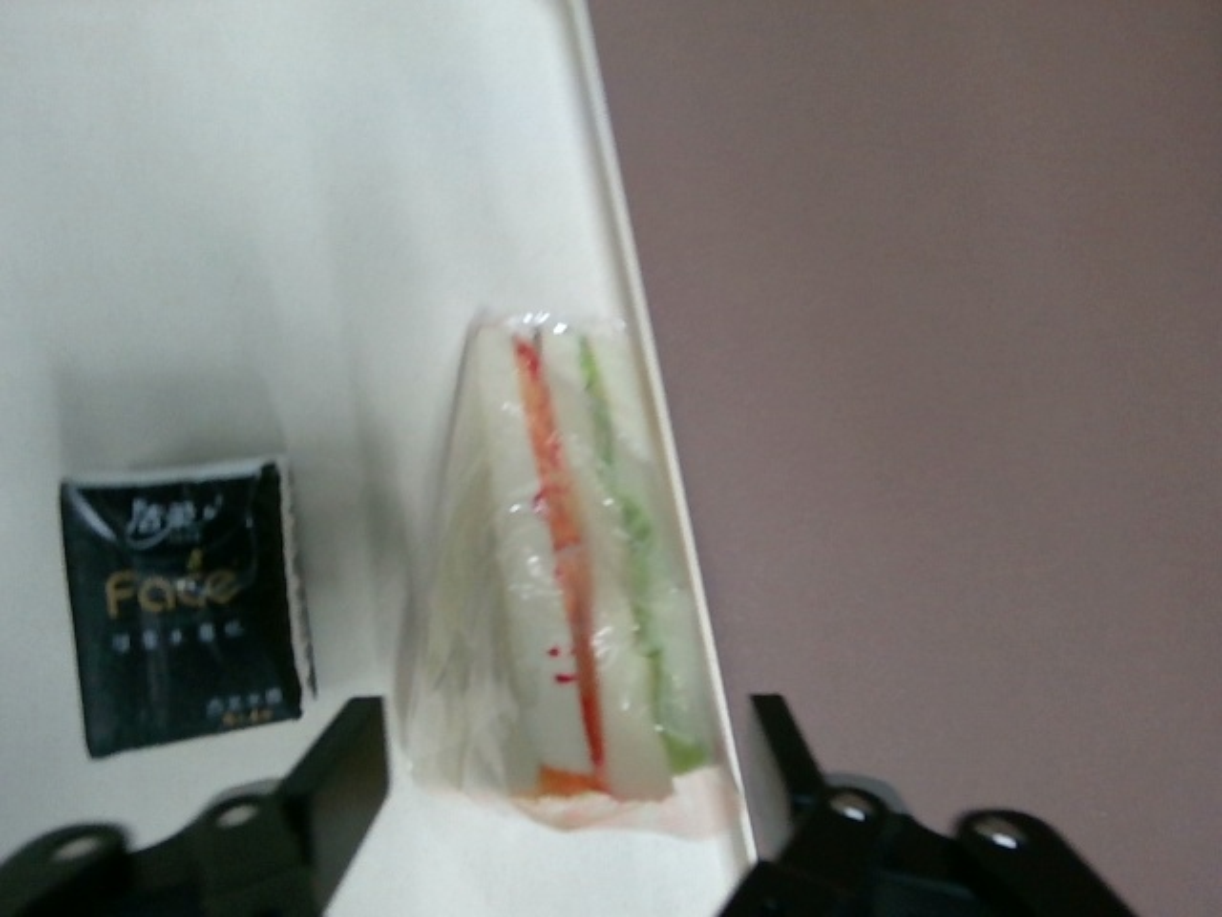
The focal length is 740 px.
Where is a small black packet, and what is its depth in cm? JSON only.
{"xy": [182, 602], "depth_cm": 19.2}
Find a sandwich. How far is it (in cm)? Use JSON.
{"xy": [564, 612], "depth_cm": 20.5}
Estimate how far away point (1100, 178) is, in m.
0.300
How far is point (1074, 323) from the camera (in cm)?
29.5
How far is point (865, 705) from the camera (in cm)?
26.8
